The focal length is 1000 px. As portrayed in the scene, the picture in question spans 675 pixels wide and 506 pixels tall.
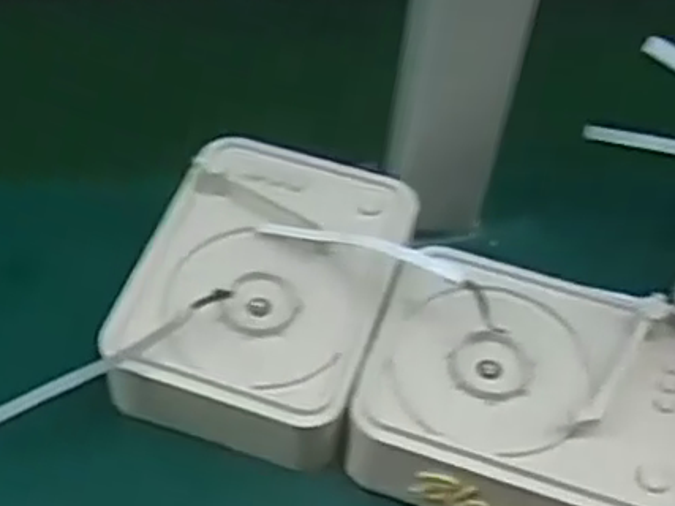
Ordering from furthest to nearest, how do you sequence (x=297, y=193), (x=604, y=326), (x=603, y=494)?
(x=297, y=193)
(x=604, y=326)
(x=603, y=494)

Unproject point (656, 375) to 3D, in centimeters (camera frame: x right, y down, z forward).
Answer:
(11.9, 4.6, 38.2)

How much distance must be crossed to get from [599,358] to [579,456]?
0.138 ft

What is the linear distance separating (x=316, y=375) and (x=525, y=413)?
0.254 ft

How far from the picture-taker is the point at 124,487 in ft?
1.340

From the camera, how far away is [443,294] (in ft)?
1.298

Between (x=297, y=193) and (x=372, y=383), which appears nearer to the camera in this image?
(x=372, y=383)

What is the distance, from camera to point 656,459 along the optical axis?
1.175 feet

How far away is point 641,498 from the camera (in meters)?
0.349

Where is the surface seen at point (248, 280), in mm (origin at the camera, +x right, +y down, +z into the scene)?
(-35, 11, 392)

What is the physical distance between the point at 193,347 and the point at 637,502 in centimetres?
16.8

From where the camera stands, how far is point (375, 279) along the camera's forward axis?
1.313ft

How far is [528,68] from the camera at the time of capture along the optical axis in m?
0.703

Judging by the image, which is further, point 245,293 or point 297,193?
point 297,193

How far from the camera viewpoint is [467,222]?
467 mm

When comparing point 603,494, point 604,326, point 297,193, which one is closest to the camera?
point 603,494

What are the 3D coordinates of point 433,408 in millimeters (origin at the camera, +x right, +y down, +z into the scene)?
(35, 57, 368)

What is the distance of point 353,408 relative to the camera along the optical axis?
0.366 meters

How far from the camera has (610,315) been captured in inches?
15.28

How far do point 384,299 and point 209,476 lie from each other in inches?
4.15

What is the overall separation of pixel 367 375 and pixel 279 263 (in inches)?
2.40

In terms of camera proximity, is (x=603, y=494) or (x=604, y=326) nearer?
(x=603, y=494)

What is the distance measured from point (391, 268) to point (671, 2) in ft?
1.178
